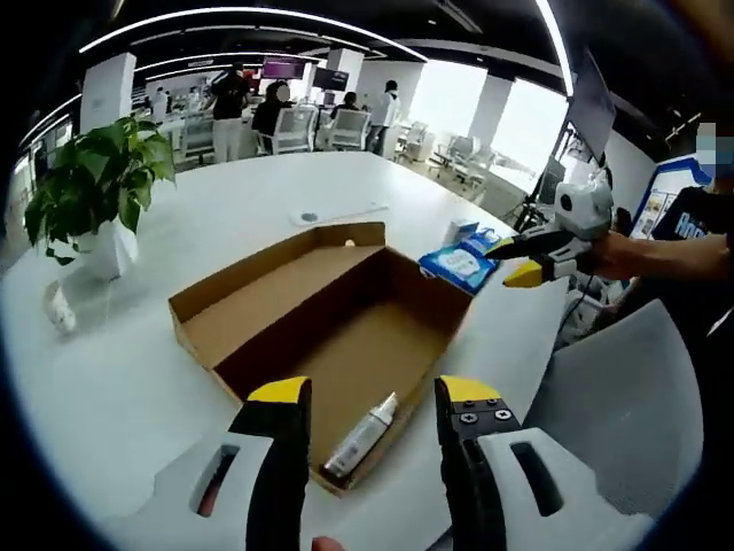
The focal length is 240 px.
Operator: Say which is nearer to the lens: point (271, 361) or point (362, 64). Use a full sentence.
Robot: Of point (362, 64) and point (271, 361), the one nearer the lens is point (271, 361).
Operator: How far does the camera sit from point (545, 129)? Use a full sentence.
Robot: Looking through the camera, point (545, 129) is about 3142 mm away.
Operator: Report the point-to-point distance between point (346, 82) and point (216, 414). Use a full sentence.
Robot: The actual distance between point (346, 82) and point (216, 414) is close to 4363 mm.
